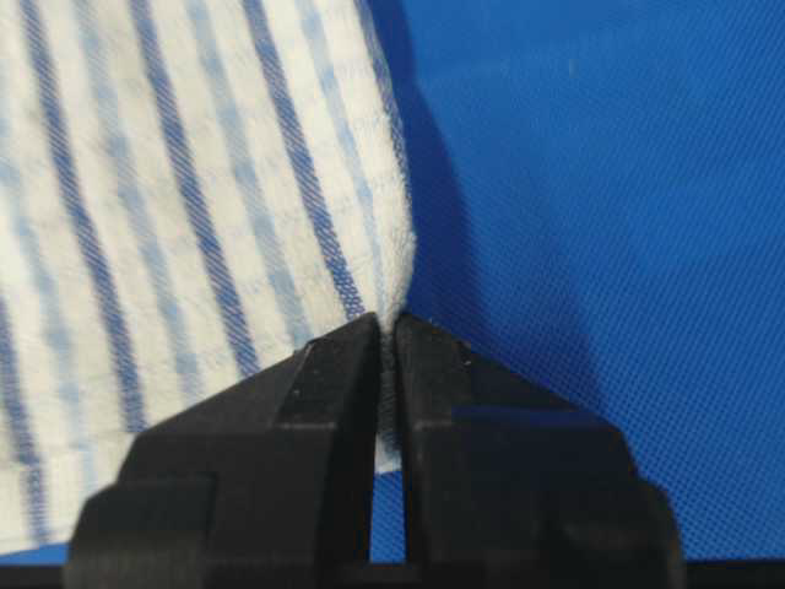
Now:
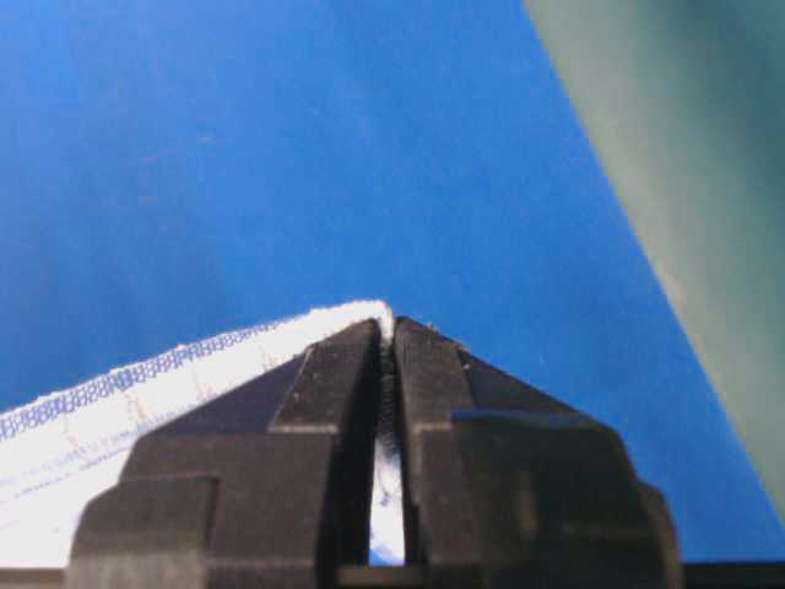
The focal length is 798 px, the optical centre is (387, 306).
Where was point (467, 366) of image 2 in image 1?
on the gripper
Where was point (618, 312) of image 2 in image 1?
out of view
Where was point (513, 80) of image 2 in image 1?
out of view
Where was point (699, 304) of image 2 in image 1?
out of view
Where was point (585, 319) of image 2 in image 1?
out of view
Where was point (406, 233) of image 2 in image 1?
out of view
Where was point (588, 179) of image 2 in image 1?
out of view
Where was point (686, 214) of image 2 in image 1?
out of view
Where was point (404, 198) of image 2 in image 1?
out of view
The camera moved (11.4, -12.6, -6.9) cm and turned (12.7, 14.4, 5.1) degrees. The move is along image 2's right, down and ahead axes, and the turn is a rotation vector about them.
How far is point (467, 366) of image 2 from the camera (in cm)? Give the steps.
In image 1: it moves with the camera, so can't triangulate
Depth by eye: about 11.4 cm
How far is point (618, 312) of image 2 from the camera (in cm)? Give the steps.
In image 1: out of view, so can't triangulate
Depth by eye: about 33.5 cm
